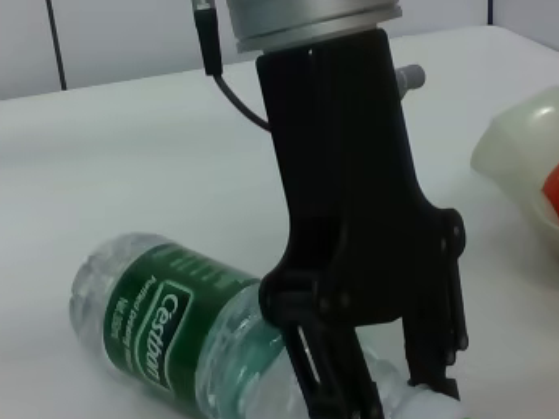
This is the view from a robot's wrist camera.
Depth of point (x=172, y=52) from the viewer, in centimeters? Somewhere near 88.2 cm.
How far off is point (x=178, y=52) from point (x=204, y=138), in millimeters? Roughly 197 mm.
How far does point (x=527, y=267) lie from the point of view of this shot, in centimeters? Around 50.7 cm.
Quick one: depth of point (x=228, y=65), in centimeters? The depth is 88.9 cm.
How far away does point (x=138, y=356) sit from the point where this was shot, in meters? 0.385 m, roughly.
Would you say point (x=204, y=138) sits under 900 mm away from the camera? Yep
